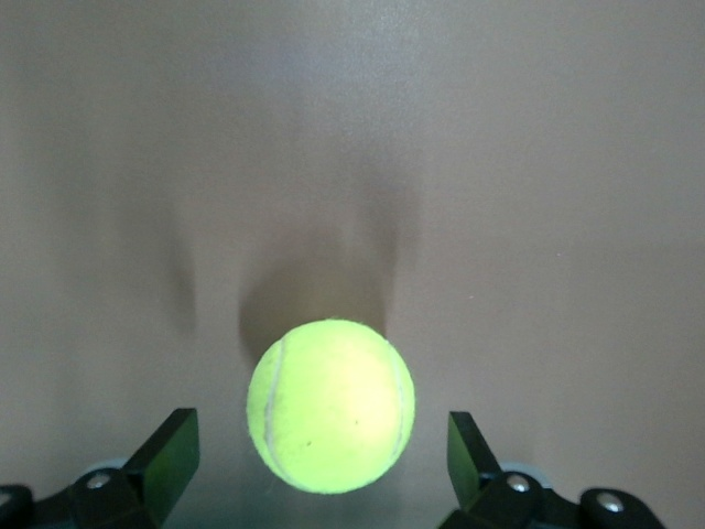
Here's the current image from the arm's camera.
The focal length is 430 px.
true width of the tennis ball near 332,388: 6 centimeters
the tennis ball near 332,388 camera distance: 14 centimeters
